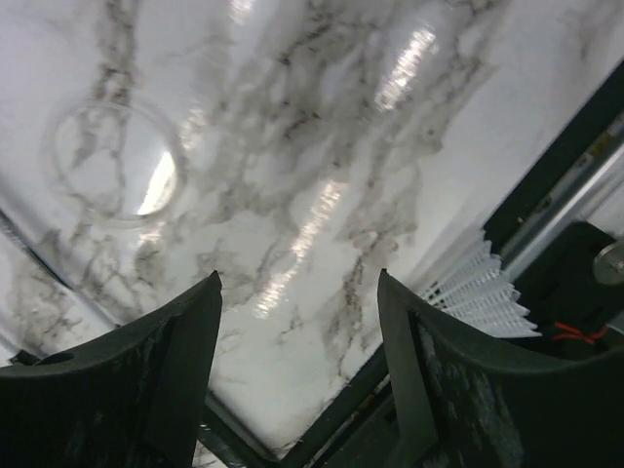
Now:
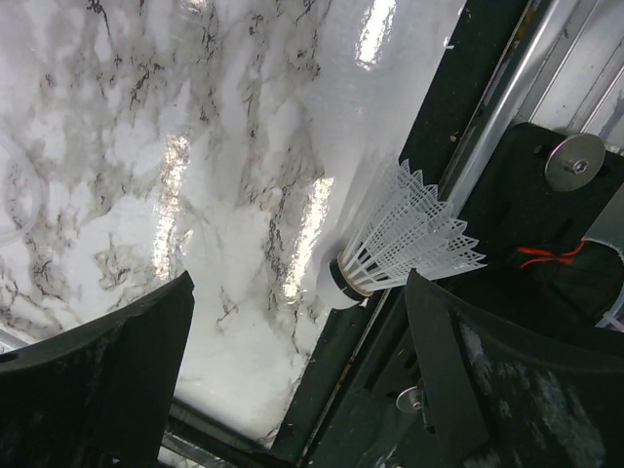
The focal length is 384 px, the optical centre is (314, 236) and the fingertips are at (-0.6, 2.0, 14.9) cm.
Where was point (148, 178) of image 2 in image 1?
[271, 201]
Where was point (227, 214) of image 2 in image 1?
[325, 244]
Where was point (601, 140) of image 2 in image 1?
out of view
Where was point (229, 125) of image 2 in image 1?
[354, 173]
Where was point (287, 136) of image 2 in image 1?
[397, 192]
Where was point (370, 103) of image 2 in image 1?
[470, 182]
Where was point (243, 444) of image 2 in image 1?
[262, 450]
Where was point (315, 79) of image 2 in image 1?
[435, 154]
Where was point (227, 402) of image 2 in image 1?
[260, 408]
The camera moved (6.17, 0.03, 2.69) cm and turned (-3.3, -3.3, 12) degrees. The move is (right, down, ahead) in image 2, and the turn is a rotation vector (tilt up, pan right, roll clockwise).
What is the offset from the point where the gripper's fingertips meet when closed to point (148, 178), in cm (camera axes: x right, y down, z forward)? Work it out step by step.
Same point in image 1: (271, 201)
Lens distortion: small
Corrected for the turn = (271, 201) rotated by (3.3, 3.3, -12) degrees = (284, 186)
Shift in x = 284 - 148 = 136 px
Pixels from centre = 284 - 314 = -30 px
Depth = (focal length * move right - pixels from centre * move ahead) / shift = (384 * 6.17 - (-30) * 2.69) / 136 = (2369.28 - (-80.7)) / 136 = 2449.98 / 136 = 18.0 cm
Right of the camera = (x - centre x) * depth / focal length = (148 - 314) * 18.0 / 384 = -7.8 cm
Down from the camera = (y - centre y) * depth / focal length = (178 - 236) * 18.0 / 384 = -2.7 cm
From the fingertips = (right, down, depth) - fingertips = (-7.8, -2.7, 18.0) - (-0.6, 2.0, 14.9) = (-7.2, -4.7, 3.1) cm
Between the fingers? no
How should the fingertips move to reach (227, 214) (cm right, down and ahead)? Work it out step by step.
Same point in image 1: (325, 244)
Lens distortion: small
Corrected for the turn = (325, 244) rotated by (3.3, 3.3, -12) degrees = (346, 217)
Shift in x = 346 - 227 = 119 px
Pixels from centre = 346 - 314 = 32 px
Depth = (focal length * move right - pixels from centre * move ahead) / shift = (384 * 6.17 - 32 * 2.69) / 119 = (2369.28 - 86.08) / 119 = 2283.2 / 119 = 19.2 cm
Right of the camera = (x - centre x) * depth / focal length = (227 - 314) * 19.2 / 384 = -4.3 cm
Down from the camera = (y - centre y) * depth / focal length = (214 - 236) * 19.2 / 384 = -1.1 cm
From the fingertips = (right, down, depth) - fingertips = (-4.3, -1.1, 19.2) - (-0.6, 2.0, 14.9) = (-3.7, -3.1, 4.3) cm
Between the fingers? no
